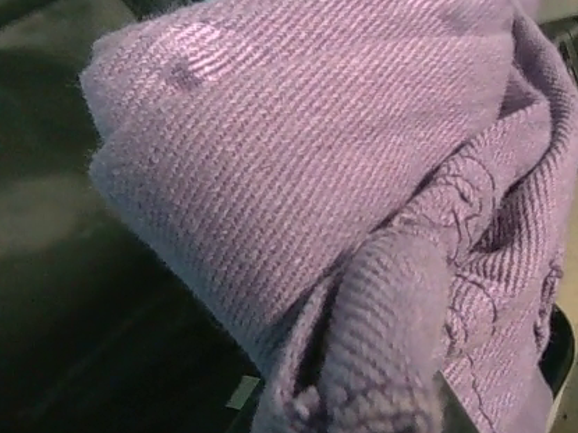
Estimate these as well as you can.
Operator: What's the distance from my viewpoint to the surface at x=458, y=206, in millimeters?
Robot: 92 mm.
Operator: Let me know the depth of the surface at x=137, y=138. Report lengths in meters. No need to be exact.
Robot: 0.08 m.
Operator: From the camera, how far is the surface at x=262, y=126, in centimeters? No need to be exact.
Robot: 8 cm.
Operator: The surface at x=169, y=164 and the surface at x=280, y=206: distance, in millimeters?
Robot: 16 mm.
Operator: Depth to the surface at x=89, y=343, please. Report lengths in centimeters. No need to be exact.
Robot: 51 cm.
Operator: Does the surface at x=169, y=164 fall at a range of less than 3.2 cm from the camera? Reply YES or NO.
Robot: NO.
